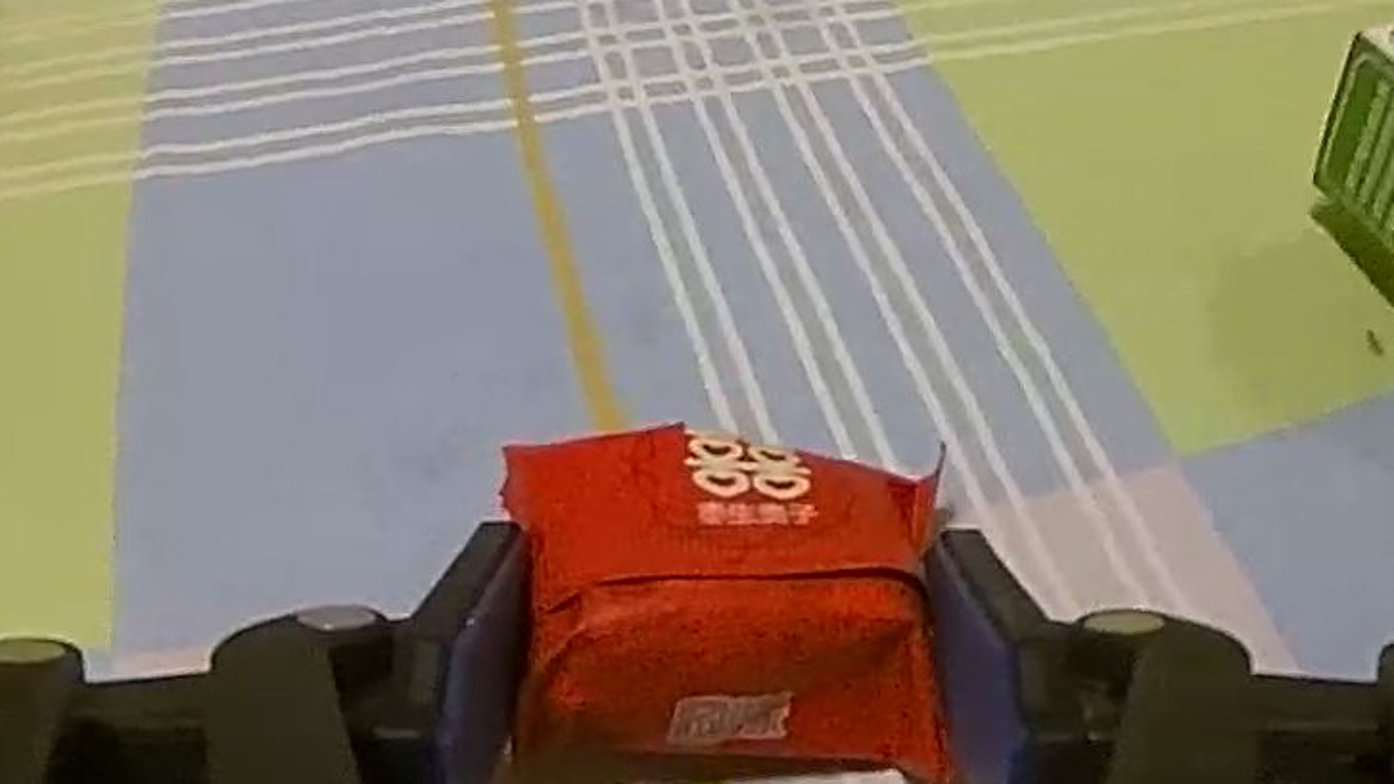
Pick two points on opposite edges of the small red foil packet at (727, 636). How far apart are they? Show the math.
Real span ~ 3.4 cm
Endpoints: (717, 755), (744, 440)
Apparent span = sqrt((744 - 717)**2 + (755 - 440)**2) = 316 px
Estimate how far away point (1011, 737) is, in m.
0.10
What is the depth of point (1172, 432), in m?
0.19
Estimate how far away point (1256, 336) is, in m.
0.21
